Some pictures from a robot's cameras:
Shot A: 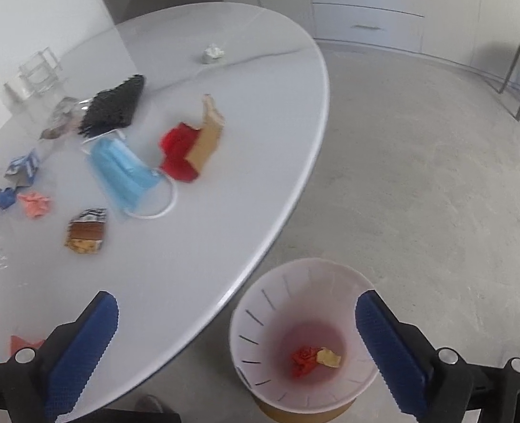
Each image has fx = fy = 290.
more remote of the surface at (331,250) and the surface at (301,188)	the surface at (331,250)
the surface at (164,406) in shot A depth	816 millimeters
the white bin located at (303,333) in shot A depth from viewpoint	627 millimeters
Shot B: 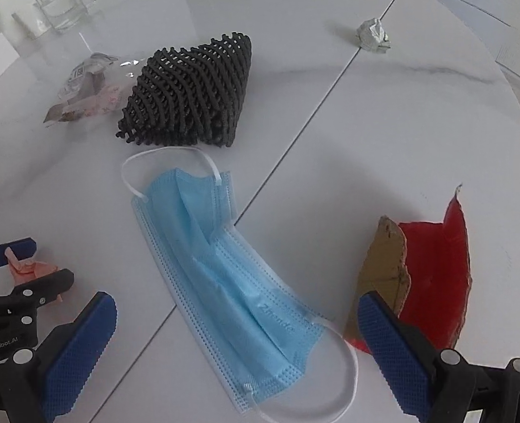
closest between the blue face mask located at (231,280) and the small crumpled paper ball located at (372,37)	the blue face mask
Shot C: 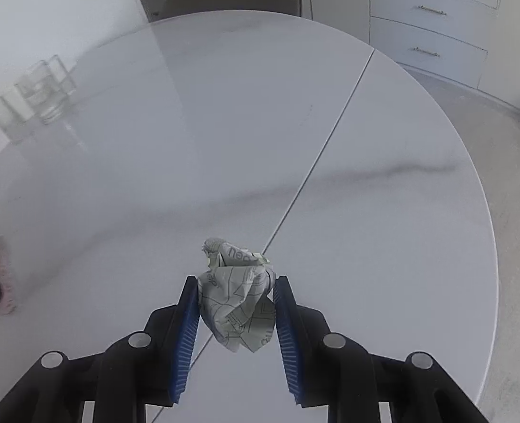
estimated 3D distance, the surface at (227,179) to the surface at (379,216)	168 millimeters
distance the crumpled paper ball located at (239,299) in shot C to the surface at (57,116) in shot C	627 millimeters
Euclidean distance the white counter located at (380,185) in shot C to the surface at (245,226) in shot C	148 millimeters
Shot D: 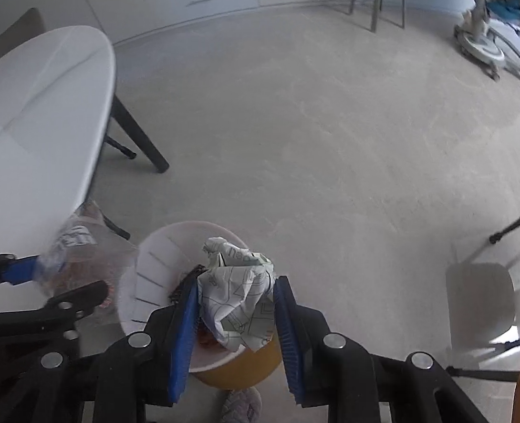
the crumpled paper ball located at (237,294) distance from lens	108 millimeters
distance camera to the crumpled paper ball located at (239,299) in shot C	108 millimeters
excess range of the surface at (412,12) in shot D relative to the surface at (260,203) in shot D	596 millimeters
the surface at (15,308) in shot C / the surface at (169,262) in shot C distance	235 millimeters
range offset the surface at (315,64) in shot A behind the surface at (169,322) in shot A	186 millimeters
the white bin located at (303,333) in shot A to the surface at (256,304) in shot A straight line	201 millimeters
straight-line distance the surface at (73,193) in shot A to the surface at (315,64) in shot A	419 millimeters
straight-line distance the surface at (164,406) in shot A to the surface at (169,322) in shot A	852 millimeters
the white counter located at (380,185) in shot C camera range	292 millimeters
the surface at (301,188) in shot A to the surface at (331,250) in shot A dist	806 millimeters
